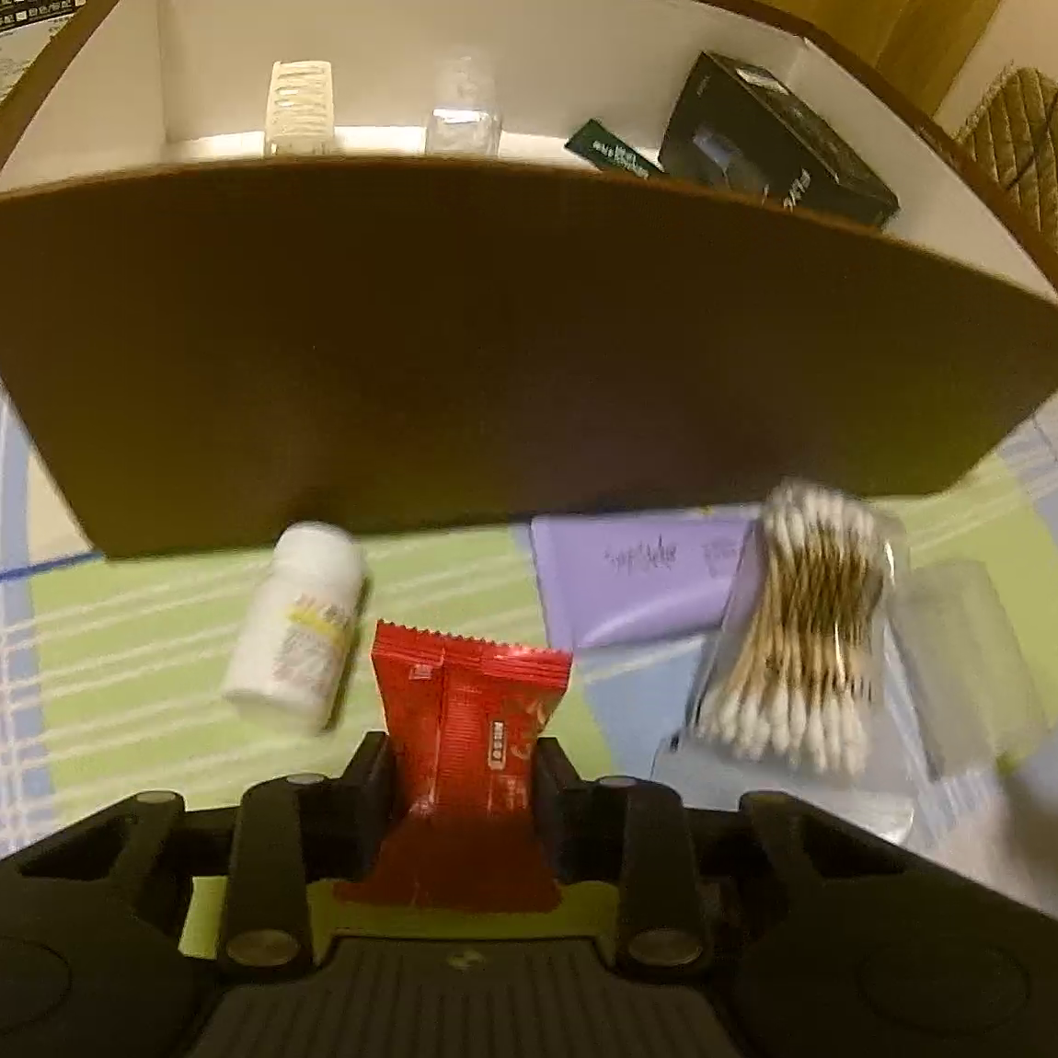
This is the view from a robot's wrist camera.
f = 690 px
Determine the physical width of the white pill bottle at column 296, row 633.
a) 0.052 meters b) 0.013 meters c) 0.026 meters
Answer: c
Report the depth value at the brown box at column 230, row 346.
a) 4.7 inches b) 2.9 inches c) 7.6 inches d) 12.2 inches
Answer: a
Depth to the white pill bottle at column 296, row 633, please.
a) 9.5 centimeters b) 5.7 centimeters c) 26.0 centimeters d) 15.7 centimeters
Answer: d
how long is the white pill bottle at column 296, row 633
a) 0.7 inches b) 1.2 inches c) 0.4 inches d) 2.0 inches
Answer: d
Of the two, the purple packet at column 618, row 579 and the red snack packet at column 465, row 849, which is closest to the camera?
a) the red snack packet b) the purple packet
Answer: a
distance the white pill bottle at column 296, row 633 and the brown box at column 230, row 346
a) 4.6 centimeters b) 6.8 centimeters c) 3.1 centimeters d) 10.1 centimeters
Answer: b
